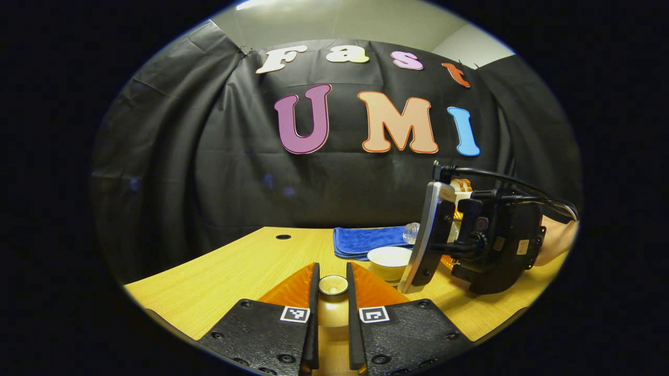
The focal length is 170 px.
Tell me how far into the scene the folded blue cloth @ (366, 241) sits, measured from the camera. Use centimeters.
about 41.2 cm
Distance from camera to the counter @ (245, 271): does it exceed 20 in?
no
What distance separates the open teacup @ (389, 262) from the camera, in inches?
about 9.0 in
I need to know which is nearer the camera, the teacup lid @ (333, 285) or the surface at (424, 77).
the teacup lid @ (333, 285)
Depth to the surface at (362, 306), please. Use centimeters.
about 7.6 cm
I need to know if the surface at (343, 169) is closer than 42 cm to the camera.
no
